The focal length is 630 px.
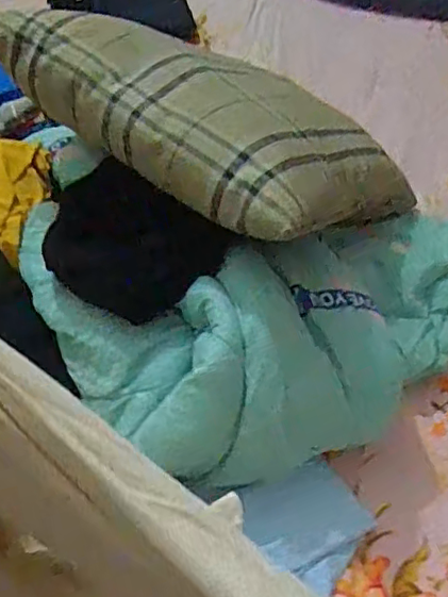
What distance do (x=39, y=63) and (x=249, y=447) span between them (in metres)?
0.58

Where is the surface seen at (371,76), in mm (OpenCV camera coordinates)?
(367, -553, 1562)

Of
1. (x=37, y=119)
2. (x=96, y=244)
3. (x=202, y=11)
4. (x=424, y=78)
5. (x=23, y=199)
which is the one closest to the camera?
(x=96, y=244)

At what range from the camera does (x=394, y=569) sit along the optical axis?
85.2 centimetres

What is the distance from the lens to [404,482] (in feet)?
3.00

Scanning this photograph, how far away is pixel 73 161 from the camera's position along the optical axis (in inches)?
41.25

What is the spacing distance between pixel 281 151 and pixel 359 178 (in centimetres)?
15.0

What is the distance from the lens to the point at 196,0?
1651 millimetres

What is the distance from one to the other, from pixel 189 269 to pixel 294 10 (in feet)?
3.36

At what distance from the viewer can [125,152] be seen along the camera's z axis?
0.84 metres

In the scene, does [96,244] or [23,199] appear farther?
[23,199]

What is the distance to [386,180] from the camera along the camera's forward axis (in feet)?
3.61

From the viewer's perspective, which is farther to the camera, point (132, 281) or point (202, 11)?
point (202, 11)

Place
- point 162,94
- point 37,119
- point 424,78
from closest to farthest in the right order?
1. point 162,94
2. point 37,119
3. point 424,78

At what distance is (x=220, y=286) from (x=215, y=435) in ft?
0.62

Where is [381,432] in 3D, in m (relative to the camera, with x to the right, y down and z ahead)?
(0.225, 0.192, 0.931)

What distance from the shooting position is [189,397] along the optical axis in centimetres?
78.4

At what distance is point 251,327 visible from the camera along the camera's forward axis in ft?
2.66

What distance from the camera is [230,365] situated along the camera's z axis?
77.4 cm

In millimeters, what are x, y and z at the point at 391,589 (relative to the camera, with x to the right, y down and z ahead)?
(213, 371, 839)

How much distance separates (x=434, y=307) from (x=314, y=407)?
30.1 centimetres

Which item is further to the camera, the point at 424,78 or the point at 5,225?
the point at 424,78

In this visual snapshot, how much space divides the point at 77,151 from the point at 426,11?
3.081 ft
